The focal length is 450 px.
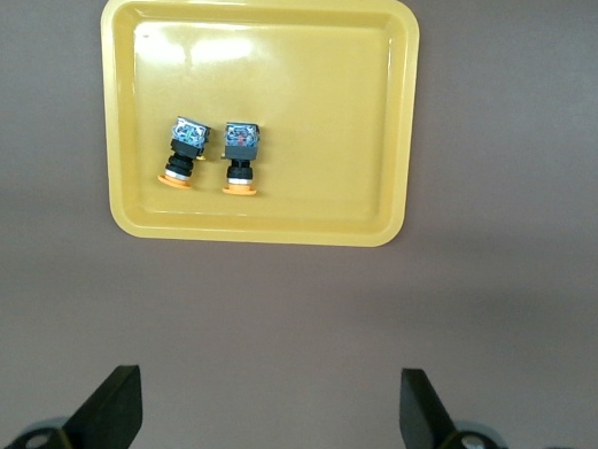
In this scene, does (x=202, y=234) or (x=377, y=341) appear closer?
(x=202, y=234)

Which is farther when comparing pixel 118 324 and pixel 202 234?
pixel 118 324

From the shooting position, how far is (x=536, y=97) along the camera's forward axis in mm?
489

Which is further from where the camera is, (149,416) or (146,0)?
(149,416)

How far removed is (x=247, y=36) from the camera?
486 mm

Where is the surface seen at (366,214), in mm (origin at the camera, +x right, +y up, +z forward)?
(80, 12, 527)

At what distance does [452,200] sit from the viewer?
0.518 meters

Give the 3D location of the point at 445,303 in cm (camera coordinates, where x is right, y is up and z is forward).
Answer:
(18.1, -9.7, 54.6)

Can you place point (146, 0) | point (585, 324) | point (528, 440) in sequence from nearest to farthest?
point (146, 0) → point (585, 324) → point (528, 440)

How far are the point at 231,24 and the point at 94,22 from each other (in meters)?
0.152

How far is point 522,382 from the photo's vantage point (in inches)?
22.27

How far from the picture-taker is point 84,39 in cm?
49.2

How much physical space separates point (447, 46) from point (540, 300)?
0.324 metres

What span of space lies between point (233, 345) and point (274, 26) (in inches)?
15.11

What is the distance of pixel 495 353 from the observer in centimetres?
55.8

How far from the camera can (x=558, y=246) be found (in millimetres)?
526

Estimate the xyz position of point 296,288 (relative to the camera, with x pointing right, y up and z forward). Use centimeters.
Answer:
(-0.3, -7.9, 54.8)

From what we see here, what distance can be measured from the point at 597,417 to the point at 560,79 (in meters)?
0.433

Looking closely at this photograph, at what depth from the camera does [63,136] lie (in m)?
0.517

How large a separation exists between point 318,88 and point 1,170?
0.387m

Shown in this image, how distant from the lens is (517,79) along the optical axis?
0.486m

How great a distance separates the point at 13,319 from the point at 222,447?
1.044 feet

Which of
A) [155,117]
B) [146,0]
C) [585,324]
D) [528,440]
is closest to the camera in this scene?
[146,0]
